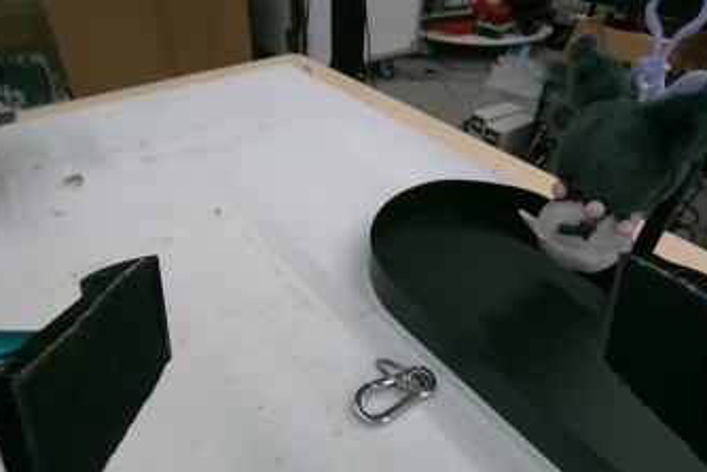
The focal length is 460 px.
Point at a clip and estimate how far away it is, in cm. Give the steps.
Position in the image: (413, 377)
Edges: (355, 410), (418, 367)
Apparent size = sqrt((418 - 355)^2 + (410 - 367)^2) = 76 px
Real size ≈ 4.3 cm
Depth = focal length * real size / apparent size = 460 * 4.3 / 76 = 26.0 cm
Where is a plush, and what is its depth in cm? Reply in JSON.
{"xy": [638, 136], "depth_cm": 22.7}
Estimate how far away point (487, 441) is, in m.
0.232
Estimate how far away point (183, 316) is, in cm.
30.0
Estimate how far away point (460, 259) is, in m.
0.340
